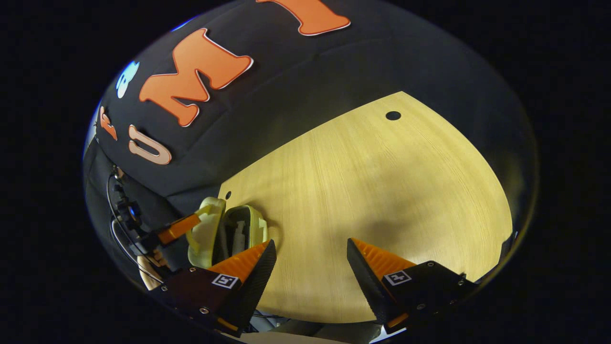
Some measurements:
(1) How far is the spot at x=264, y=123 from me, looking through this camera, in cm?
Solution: 52.2 cm
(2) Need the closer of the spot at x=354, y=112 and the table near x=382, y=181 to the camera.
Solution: the table near x=382, y=181
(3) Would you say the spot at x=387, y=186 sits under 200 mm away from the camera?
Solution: no
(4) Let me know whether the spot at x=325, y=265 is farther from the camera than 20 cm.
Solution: yes
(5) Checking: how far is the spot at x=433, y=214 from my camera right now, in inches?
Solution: 9.0 in
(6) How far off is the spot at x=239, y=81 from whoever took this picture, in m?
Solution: 0.343 m
